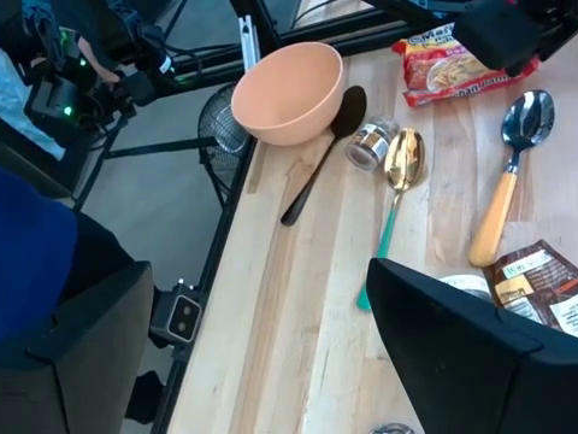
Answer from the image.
> width of the spice jar at (366, 148)? Use a full sentence.
The physical width of the spice jar at (366, 148) comes out to 0.038 m.
> The handle at (487, 240) and the black spoon at (349, 116): which is further from the camera? Use a full sentence.
As for the handle at (487, 240) and the black spoon at (349, 116), the farther away is the black spoon.
> Can you estimate how far the brown food packet at (542, 288) is from the handle at (487, 240)? Use a full sentence.
Taking depth into account, the handle at (487, 240) and the brown food packet at (542, 288) are 0.065 m apart.
> Which is further off, the spice jar at (366, 148) or the brown food packet at (542, 288)? Use a full sentence.
Of the spice jar at (366, 148) and the brown food packet at (542, 288), the more distant from the viewpoint is the spice jar.
> Estimate the physical length of the spice jar at (366, 148) from the picture. Use a full sentence.
Judging from the image, the spice jar at (366, 148) is about 0.062 m long.
> Calculate the distance from the spice jar at (366, 148) to the black spoon at (349, 116). Use a full sentence.
The distance separating the spice jar at (366, 148) and the black spoon at (349, 116) is roughly 0.085 m.
